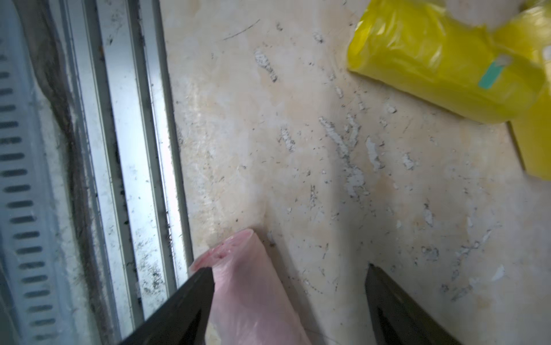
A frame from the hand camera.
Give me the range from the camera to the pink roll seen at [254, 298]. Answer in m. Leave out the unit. 0.134
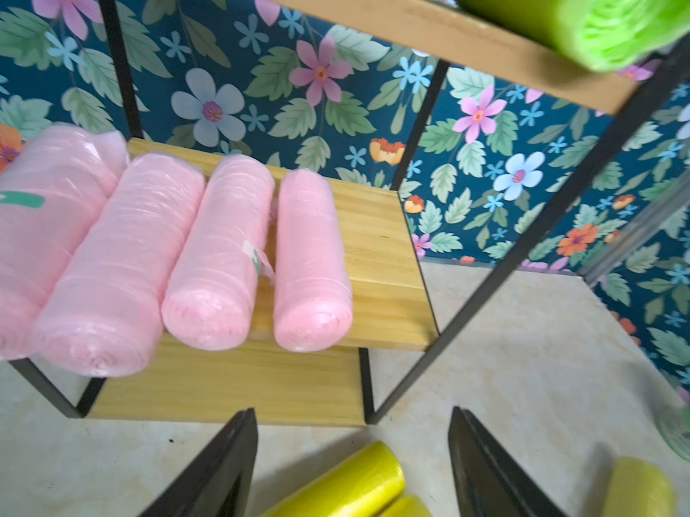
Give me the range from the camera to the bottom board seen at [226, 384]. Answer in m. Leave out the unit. 0.328
